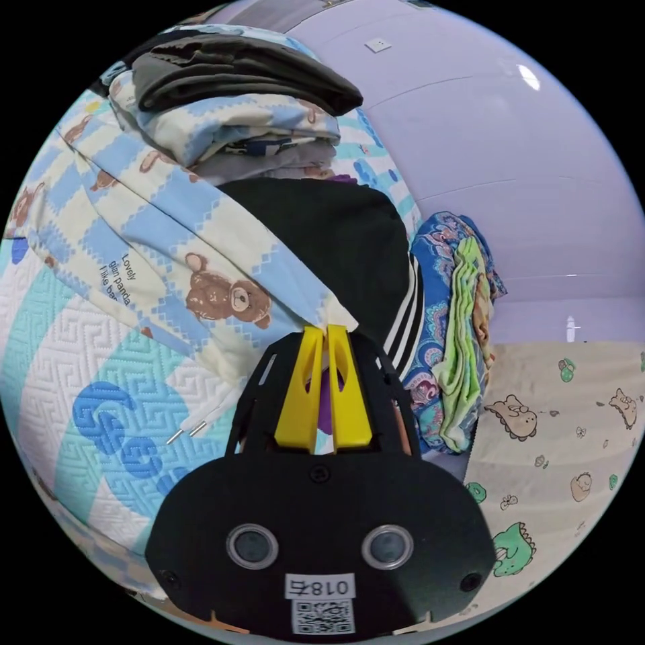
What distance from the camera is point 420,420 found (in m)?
0.388

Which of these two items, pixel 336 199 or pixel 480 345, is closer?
pixel 336 199

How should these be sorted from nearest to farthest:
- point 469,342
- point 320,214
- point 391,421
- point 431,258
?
point 391,421, point 320,214, point 469,342, point 431,258

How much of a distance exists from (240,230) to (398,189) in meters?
0.785

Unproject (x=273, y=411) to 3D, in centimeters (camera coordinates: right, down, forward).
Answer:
(-1.9, 3.2, 6.8)

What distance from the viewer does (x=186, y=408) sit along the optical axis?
0.169 meters

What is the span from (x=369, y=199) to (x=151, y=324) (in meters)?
0.335

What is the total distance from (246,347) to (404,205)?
0.815 m

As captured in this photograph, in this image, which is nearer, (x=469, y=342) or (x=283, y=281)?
(x=283, y=281)

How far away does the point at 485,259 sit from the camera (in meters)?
0.648

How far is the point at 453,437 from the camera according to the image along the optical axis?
0.454 m

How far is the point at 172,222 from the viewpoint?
0.120 m

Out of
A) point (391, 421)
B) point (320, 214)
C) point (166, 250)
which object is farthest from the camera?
point (320, 214)

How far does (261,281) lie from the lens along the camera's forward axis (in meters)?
0.148

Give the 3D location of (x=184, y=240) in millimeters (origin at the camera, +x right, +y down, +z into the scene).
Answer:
(-117, -76, 126)

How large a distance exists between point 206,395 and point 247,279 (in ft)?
0.459

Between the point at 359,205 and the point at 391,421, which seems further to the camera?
the point at 359,205

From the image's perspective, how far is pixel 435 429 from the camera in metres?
0.414

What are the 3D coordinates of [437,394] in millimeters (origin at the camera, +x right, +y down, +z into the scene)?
(232, 129, 328)

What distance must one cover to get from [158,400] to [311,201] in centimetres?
27.2

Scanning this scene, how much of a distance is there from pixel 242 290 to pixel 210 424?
0.536ft

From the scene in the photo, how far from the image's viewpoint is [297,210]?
17.5 centimetres

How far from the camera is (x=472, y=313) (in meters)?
0.492
